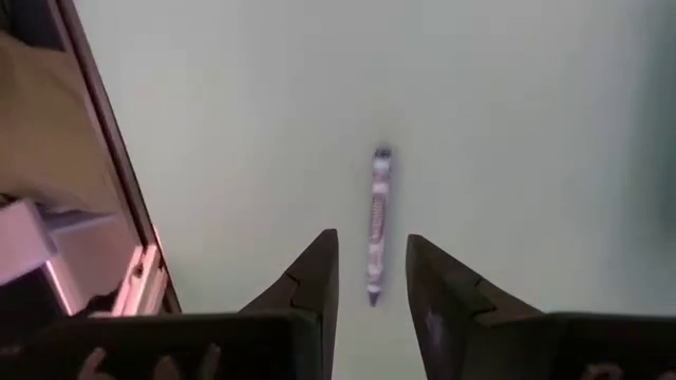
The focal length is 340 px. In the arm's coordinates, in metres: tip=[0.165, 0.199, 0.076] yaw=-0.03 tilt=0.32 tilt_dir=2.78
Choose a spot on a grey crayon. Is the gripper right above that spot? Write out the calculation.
Grey crayon: at (376, 223)
Where the gripper would land: (408, 192)
Offset right in the image ≈ -0.016 m
Offset up in the image ≈ -0.019 m
Image right, in the arm's axes = (cos(yaw), sin(yaw)) = (cos(-0.03), sin(-0.03)) = (1.000, -0.030)
Image up, in the arm's axes = (-sin(yaw), cos(yaw)) = (0.030, 1.000)
Move = offset right × image right + offset up × image up = -0.016 × (1.000, -0.030) + (-0.019) × (0.030, 1.000) = (-0.017, -0.019) m
New position = tip + move = (0.165, 0.199) + (-0.017, -0.019) = (0.148, 0.180) m
Length of the move = √((-0.017)² + (-0.019)²) = 0.025 m
Lined up (within 0.02 m)? 0.025 ≥ 0.02, so no
